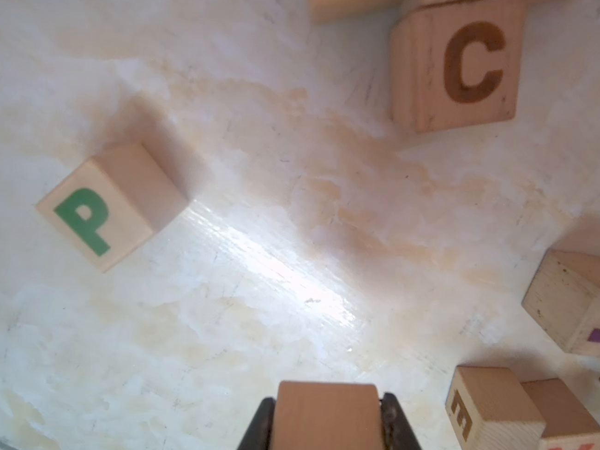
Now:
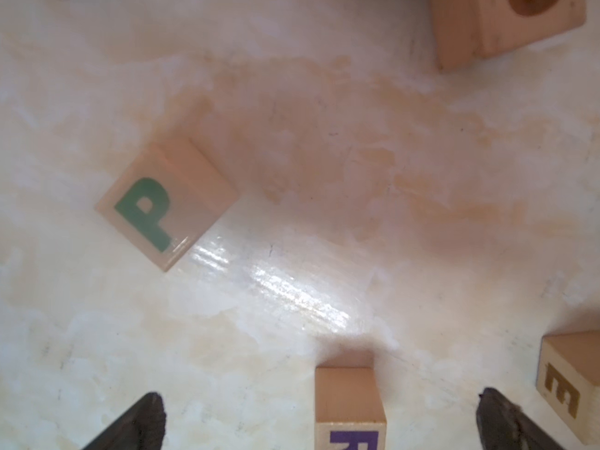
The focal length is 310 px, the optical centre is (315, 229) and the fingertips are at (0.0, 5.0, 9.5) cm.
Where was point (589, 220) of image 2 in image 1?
[511, 275]
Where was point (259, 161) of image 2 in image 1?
[211, 174]
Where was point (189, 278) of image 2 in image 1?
[135, 269]
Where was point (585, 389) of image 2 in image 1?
[477, 420]
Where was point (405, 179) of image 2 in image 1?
[348, 212]
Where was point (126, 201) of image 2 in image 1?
[65, 207]
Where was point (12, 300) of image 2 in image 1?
out of view
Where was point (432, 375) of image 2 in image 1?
[355, 384]
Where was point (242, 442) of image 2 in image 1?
[177, 415]
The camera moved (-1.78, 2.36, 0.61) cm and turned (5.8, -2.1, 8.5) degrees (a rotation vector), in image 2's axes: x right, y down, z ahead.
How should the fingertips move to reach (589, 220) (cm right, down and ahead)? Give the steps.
In image 1: (511, 275)
Lens distortion: small
Without the rotation = (511, 275) rotated by (-5.8, 2.1, -8.5) degrees = (538, 277)
Disparity in y = 277 - 220 = 57 px
Pixels from centre = 277 - 229 = 48 px
Depth = (focal length × move down - pixels from centre × move ahead) / disparity = (310 × 2.36 - 48 × 0.61) / 57 = (731.6 - 29.28) / 57 = 702.32 / 57 = 12.3 cm
Right of the camera = (x - centre x) × depth / focal length = (589 - 315) × 12.3 / 310 = 10.9 cm
Down from the camera = (y - centre y) × depth / focal length = (220 - 229) × 12.3 / 310 = -0.4 cm
Offset = (right, down, depth) - fingertips = (10.9, -0.4, 12.3) - (0.0, 5.0, 9.5) = (10.9, -5.4, 2.8) cm
Would the fingertips close on that exact spot? no
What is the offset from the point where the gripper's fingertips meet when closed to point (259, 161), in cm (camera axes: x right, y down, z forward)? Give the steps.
In image 1: (211, 174)
Lens distortion: small
Without the rotation = (211, 174) rotated by (-5.8, 2.1, -8.5) degrees = (220, 221)
Disparity in y = 221 - 161 = 60 px
Pixels from centre = 221 - 229 = -8 px
Depth = (focal length × move down - pixels from centre × move ahead) / disparity = (310 × 2.36 - (-8) × 0.61) / 60 = (731.6 - (-4.88)) / 60 = 736.48 / 60 = 12.3 cm
Right of the camera ≈ -2.2 cm
Down from the camera ≈ -2.5 cm
Offset = (right, down, depth) - fingertips = (-2.2, -2.5, 12.3) - (0.0, 5.0, 9.5) = (-2.2, -7.5, 2.8) cm
Would the fingertips close on that exact spot? no
